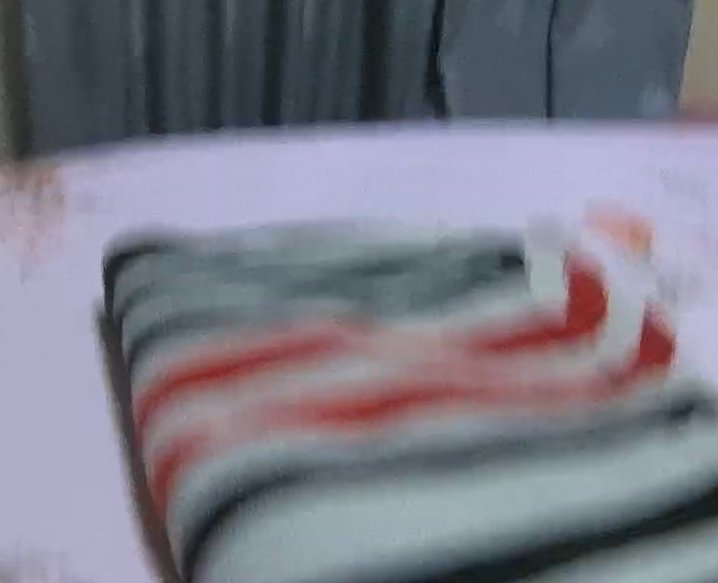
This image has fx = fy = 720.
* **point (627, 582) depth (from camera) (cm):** 16.6
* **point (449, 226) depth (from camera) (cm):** 46.3
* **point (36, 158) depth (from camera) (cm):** 145.8
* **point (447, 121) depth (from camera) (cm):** 160.1
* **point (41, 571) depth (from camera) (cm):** 21.9
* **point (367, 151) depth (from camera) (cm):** 58.3
